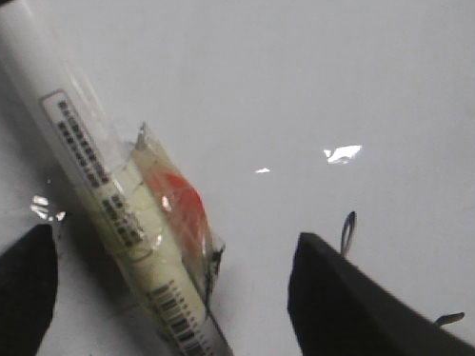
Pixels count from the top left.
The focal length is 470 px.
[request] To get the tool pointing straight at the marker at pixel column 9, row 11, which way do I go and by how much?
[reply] left 1.3 inches; up 2.4 inches
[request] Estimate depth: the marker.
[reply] around 3.7 inches
